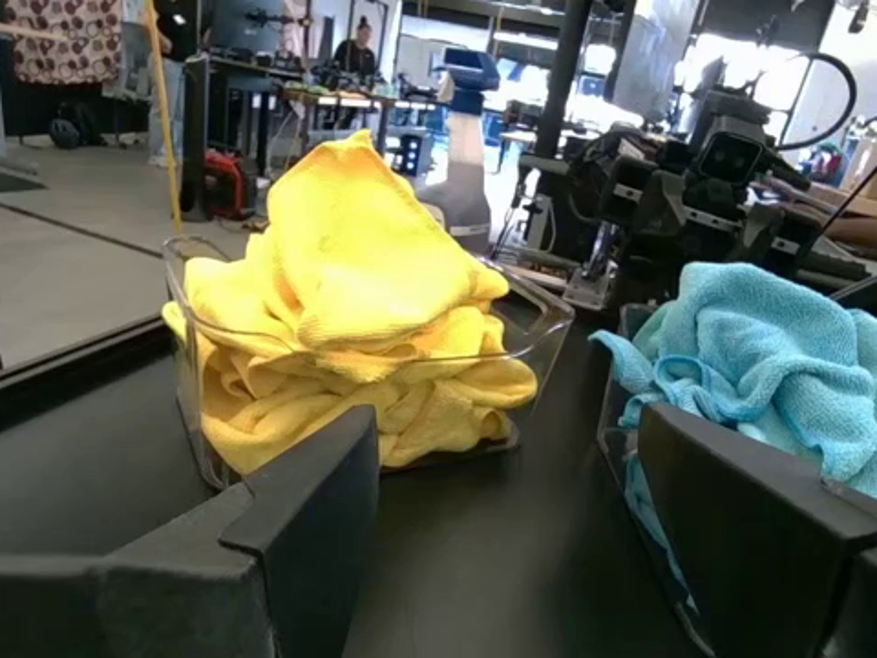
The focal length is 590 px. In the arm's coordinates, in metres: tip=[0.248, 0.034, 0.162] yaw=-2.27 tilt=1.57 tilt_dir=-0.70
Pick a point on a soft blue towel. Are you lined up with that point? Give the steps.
Soft blue towel: at (779, 364)
Spot straight below the gripper: below the picture
Error right in the picture ~ 0.156 m
Error up in the picture ~ 0.166 m
Picture right, in the arm's axes = (cos(yaw), sin(yaw)) = (cos(-2.27), sin(-2.27)) = (-0.644, -0.765)
Picture up, in the arm's axes = (-sin(yaw), cos(yaw)) = (0.765, -0.644)
Move = error right * picture right + error up * picture up = 0.156 * (-0.644, -0.765) + 0.166 * (0.765, -0.644) = (0.027, -0.226) m
Target = tip + move = (0.248, 0.034) + (0.027, -0.226) = (0.275, -0.192) m
Length of the move = sqrt(0.027**2 + (-0.226)**2) = 0.228 m
Lined up (within 0.02 m)? 0.228 >= 0.02, so no
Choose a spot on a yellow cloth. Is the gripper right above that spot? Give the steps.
Yellow cloth: at (348, 322)
Spot straight below the gripper: below the picture
Error right in the picture ~ -0.053 m
Error up in the picture ~ 0.183 m
Picture right, in the arm's axes = (cos(yaw), sin(yaw)) = (cos(-2.27), sin(-2.27)) = (-0.644, -0.765)
Picture up, in the arm's axes = (-sin(yaw), cos(yaw)) = (0.765, -0.644)
Move = error right * picture right + error up * picture up = -0.053 * (-0.644, -0.765) + 0.183 * (0.765, -0.644) = (0.174, -0.077) m
Target = tip + move = (0.248, 0.034) + (0.174, -0.077) = (0.422, -0.043) m
Length of the move = sqrt(0.174**2 + (-0.077)**2) = 0.190 m
Lined up (within 0.02 m)? 0.190 >= 0.02, so no
